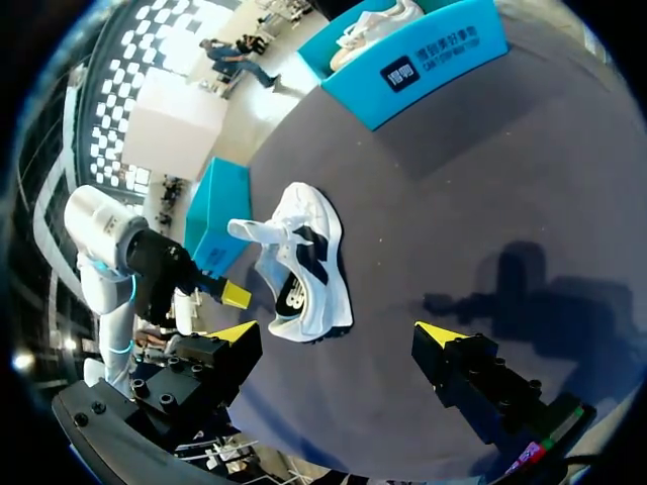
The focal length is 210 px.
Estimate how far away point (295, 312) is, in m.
0.29
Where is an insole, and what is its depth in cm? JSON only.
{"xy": [290, 300], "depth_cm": 30.7}
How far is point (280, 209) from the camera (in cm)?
37.4
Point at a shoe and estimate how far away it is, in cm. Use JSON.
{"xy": [299, 239], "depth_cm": 32.2}
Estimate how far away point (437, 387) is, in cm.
7.5
